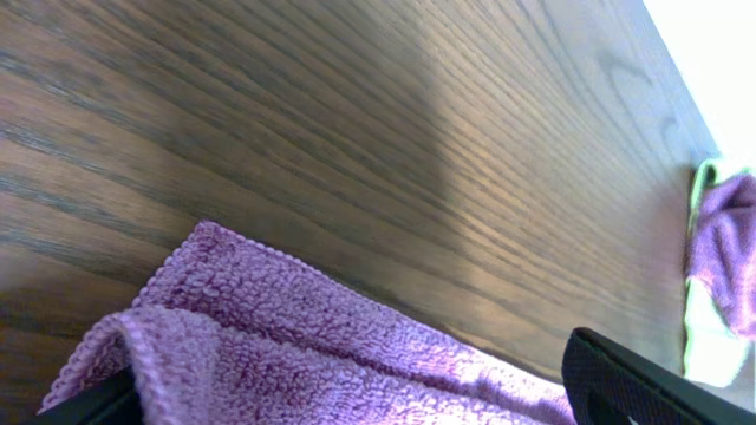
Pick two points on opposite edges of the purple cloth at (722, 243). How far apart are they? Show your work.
True span ≈ 13.7 cm
Endpoints: (722, 183), (722, 313)
Span in pixels = 313 − 183 = 130 px
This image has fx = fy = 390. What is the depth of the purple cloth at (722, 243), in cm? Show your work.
Distance from the camera = focal length × true span ÷ span in pixels = 390 × 13.7 ÷ 130 = 41.1 cm
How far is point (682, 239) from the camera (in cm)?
38.3
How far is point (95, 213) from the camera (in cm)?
8.7
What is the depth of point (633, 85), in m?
0.31
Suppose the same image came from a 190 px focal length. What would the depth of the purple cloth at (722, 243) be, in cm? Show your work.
Distance from the camera = focal length × true span ÷ span in pixels = 190 × 13.7 ÷ 130 = 20.0 cm
